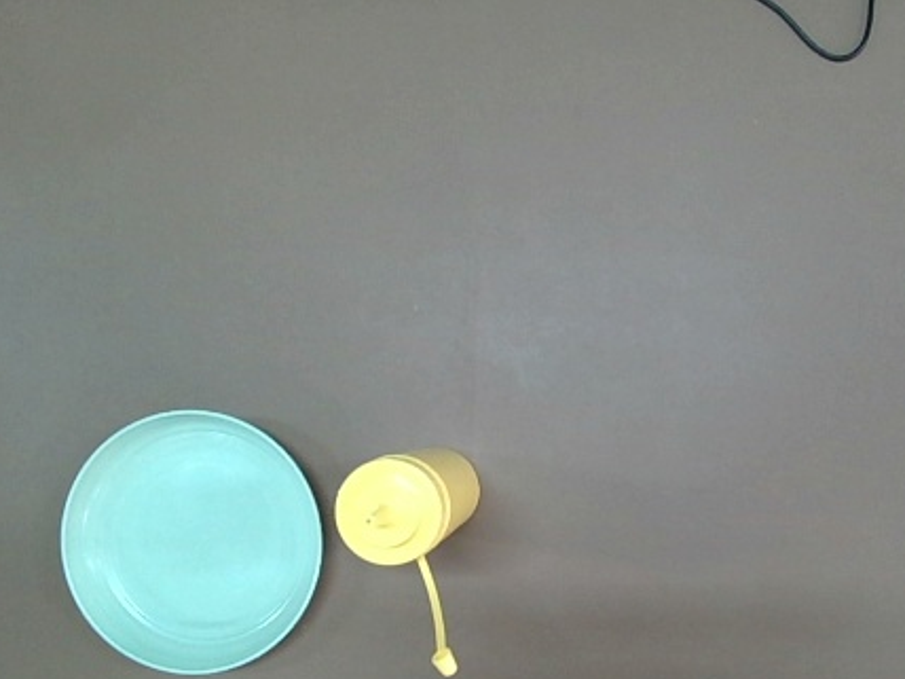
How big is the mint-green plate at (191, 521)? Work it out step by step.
Physical size: about 19.8 cm
Edge pixels: (191, 411), (191, 673)
Apparent size = 673 - 411 = 262 px
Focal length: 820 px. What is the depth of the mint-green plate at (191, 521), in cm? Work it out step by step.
Depth = focal length * physical size / apparent size = 820 * 19.8 / 262 = 62.0 cm
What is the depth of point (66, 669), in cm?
63.6
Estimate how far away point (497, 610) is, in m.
0.63
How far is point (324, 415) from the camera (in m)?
0.63
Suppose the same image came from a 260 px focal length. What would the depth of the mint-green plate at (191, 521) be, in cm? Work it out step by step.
Depth = focal length * physical size / apparent size = 260 * 19.8 / 262 = 19.6 cm
